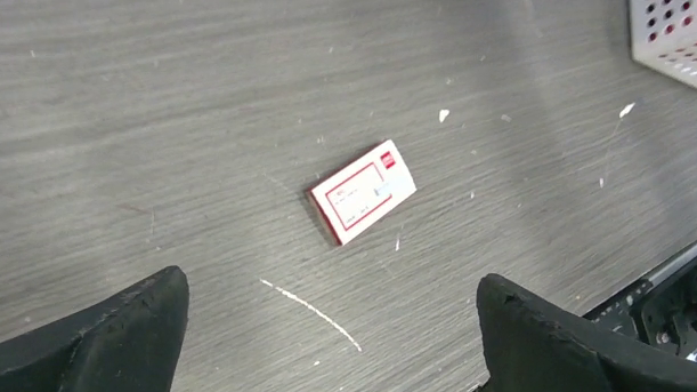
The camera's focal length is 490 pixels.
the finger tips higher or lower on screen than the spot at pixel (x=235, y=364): higher
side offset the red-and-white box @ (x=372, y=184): right 2.5 centimeters
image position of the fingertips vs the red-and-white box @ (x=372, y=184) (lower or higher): lower
